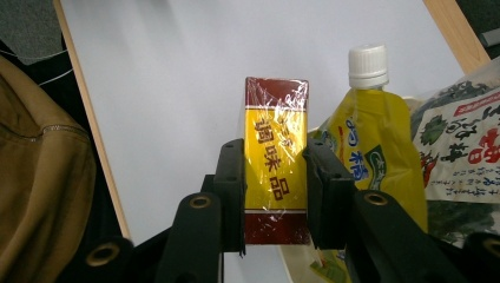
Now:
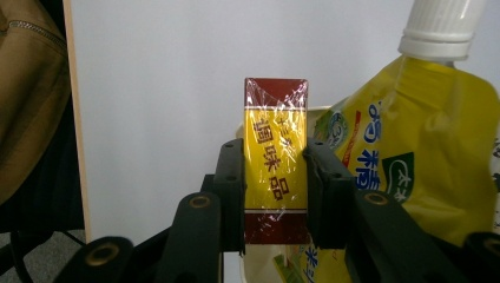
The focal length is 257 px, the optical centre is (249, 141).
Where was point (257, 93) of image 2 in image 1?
moved
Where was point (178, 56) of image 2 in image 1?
[186, 119]
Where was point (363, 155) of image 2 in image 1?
[352, 156]
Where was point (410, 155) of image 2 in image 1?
[379, 146]
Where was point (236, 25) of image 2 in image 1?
[225, 83]
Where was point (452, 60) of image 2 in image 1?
[381, 85]
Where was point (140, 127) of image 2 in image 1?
[169, 185]
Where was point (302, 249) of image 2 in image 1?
hidden
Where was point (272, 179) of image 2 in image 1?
moved
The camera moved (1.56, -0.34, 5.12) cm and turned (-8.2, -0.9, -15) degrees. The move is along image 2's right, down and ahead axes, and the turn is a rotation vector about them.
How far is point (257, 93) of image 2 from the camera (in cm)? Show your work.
Match in image 1: it moved, so can't triangulate
Depth by eye ~ 10.0 cm
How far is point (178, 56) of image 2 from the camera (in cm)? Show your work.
Match in image 1: (186, 119)
Lens distortion: small
With the camera's turn undone = (186, 119) rotated by (8.2, 0.9, 15) degrees = (201, 66)
Shift in x = 201 - 178 = 23 px
Pixels from centre = 201 - 249 = -48 px
Depth = (focal length * move right - pixels from centre * move ahead) / shift = (257 * 1.56 - (-48) * 5.12) / 23 = (400.92 - (-245.76)) / 23 = 646.68 / 23 = 28.1 cm
